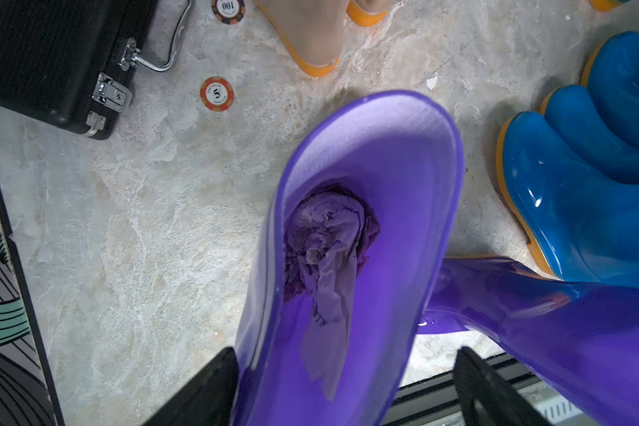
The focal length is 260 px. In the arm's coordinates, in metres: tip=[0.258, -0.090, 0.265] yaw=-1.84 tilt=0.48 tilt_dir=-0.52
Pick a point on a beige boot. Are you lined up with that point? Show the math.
Beige boot: pixel (314, 11)
Where the gripper would land: (321, 249)
Gap right in the picture: about -0.011 m
Gap up in the picture: about 0.222 m
Picture right, in the arm's axes = (cos(yaw), sin(yaw)) = (cos(-1.84), sin(-1.84)) = (-0.266, -0.964)
Picture up, in the arm's axes = (-sin(yaw), cos(yaw)) = (0.964, -0.266)
Move = gap right * picture right + gap up * picture up = -0.011 * (-0.266, -0.964) + 0.222 * (0.964, -0.266) = (0.217, -0.048) m
Goal = tip + move = (0.258, -0.090) + (0.217, -0.048) = (0.475, -0.138) m
Distance to move = sqrt(0.217^2 + (-0.048)^2) = 0.222 m
Lined up (within 0.02 m)? 0.222 >= 0.02, so no
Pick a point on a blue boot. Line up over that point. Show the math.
Blue boot: pixel (609, 232)
Where the gripper would land: (321, 249)
Gap right in the picture: about 0.329 m
Gap up in the picture: about 0.027 m
Picture right, in the arm's axes = (cos(yaw), sin(yaw)) = (cos(-1.84), sin(-1.84)) = (-0.266, -0.964)
Picture up, in the arm's axes = (-sin(yaw), cos(yaw)) = (0.964, -0.266)
Move = gap right * picture right + gap up * picture up = 0.329 * (-0.266, -0.964) + 0.027 * (0.964, -0.266) = (-0.061, -0.324) m
Goal = tip + move = (0.258, -0.090) + (-0.061, -0.324) = (0.197, -0.414) m
Distance to move = sqrt((-0.061)^2 + (-0.324)^2) = 0.330 m
Lined up to begin with (within 0.02 m)? 0.330 >= 0.02, so no
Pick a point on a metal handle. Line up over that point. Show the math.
Metal handle: pixel (132, 58)
Where the gripper would land: (321, 249)
Gap right in the picture: about -0.216 m
Gap up in the picture: about 0.212 m
Picture right, in the arm's axes = (cos(yaw), sin(yaw)) = (cos(-1.84), sin(-1.84)) = (-0.266, -0.964)
Picture up, in the arm's axes = (-sin(yaw), cos(yaw)) = (0.964, -0.266)
Move = gap right * picture right + gap up * picture up = -0.216 * (-0.266, -0.964) + 0.212 * (0.964, -0.266) = (0.262, 0.152) m
Goal = tip + move = (0.258, -0.090) + (0.262, 0.152) = (0.520, 0.062) m
Distance to move = sqrt(0.262^2 + 0.152^2) = 0.303 m
Lined up to begin with (within 0.02 m)? 0.303 >= 0.02, so no
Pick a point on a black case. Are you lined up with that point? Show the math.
Black case: pixel (61, 25)
Where the gripper would land: (321, 249)
Gap right in the picture: about -0.258 m
Gap up in the picture: about 0.222 m
Picture right, in the arm's axes = (cos(yaw), sin(yaw)) = (cos(-1.84), sin(-1.84)) = (-0.266, -0.964)
Picture up, in the arm's axes = (-sin(yaw), cos(yaw)) = (0.964, -0.266)
Move = gap right * picture right + gap up * picture up = -0.258 * (-0.266, -0.964) + 0.222 * (0.964, -0.266) = (0.283, 0.190) m
Goal = tip + move = (0.258, -0.090) + (0.283, 0.190) = (0.541, 0.100) m
Distance to move = sqrt(0.283^2 + 0.190^2) = 0.341 m
Lined up (within 0.02 m)? 0.341 >= 0.02, so no
